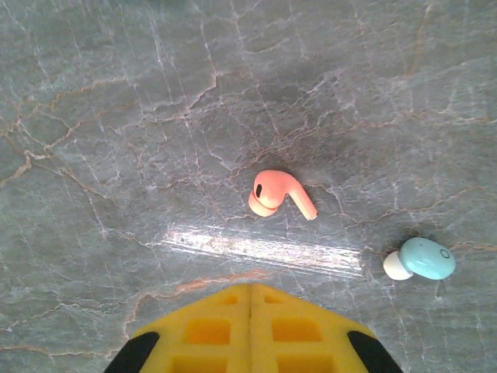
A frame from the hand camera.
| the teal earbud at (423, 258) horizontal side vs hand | Right |
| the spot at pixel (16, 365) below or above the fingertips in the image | Below |
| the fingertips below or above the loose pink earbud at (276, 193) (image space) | Below |
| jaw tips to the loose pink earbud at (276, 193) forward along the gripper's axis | 47 mm |
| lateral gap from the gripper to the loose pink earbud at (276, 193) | 10 mm right |
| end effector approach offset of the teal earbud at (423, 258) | 31 mm |
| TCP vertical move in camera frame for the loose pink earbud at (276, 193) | Up |
